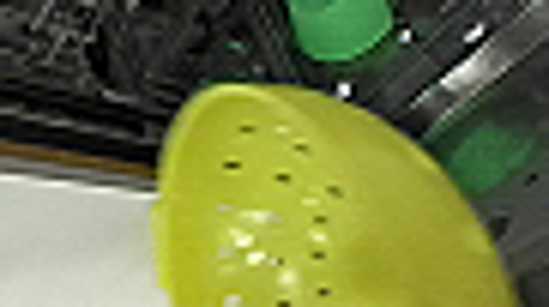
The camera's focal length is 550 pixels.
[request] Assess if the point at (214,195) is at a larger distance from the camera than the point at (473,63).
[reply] No
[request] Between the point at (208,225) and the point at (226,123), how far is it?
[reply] 4.7 cm
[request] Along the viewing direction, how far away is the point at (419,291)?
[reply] 12.6 cm
